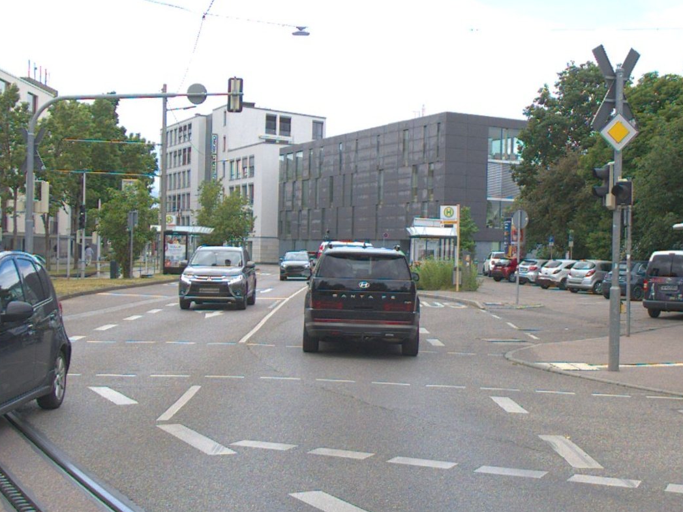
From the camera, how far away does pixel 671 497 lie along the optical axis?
6990mm

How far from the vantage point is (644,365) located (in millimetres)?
16365

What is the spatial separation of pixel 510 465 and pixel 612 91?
57.8m

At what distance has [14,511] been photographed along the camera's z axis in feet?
21.2

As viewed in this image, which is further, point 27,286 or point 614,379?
point 614,379

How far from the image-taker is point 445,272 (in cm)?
4626

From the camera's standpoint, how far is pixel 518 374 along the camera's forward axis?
599 inches

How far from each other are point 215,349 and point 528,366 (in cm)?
513

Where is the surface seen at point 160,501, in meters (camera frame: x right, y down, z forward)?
(-1.14, 1.48, 6.69)

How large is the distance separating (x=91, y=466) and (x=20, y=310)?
6.76ft

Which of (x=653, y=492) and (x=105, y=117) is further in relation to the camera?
(x=105, y=117)

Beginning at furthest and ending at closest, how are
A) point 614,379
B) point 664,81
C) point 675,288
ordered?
point 664,81 > point 675,288 > point 614,379

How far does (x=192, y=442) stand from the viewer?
8792 millimetres

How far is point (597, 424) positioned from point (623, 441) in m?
1.12

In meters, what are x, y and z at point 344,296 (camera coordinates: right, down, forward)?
(0.06, 0.58, 15.97)

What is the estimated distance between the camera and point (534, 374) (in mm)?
15279

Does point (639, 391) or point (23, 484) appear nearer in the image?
point (23, 484)

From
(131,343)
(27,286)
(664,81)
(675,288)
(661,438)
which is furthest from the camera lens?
(664,81)

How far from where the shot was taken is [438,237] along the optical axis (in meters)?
49.2

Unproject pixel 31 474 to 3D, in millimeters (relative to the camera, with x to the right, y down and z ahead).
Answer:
(-2166, 1456, 7438)

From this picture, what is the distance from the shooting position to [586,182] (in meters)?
57.4

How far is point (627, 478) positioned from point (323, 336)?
8.76m

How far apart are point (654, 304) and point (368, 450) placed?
21522 mm
